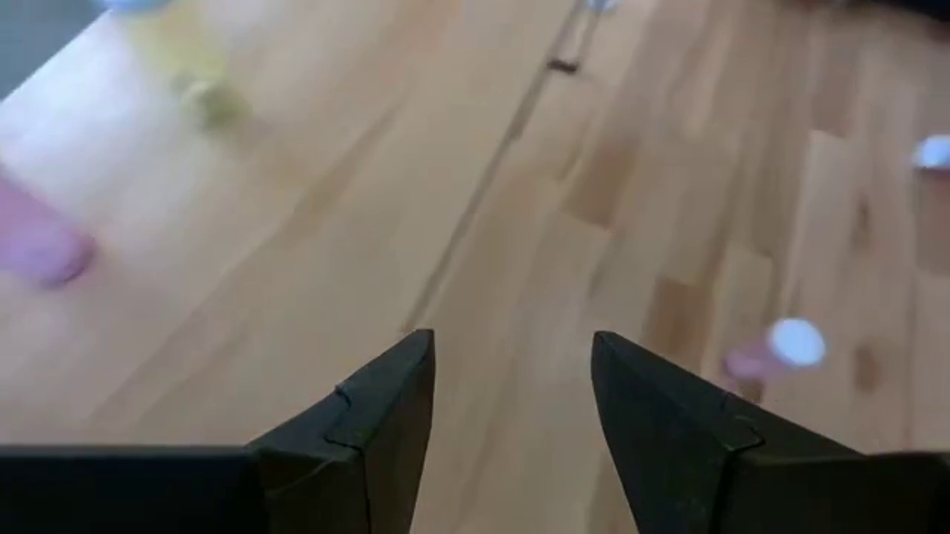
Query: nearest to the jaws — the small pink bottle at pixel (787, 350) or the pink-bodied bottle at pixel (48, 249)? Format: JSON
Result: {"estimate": "pink-bodied bottle"}
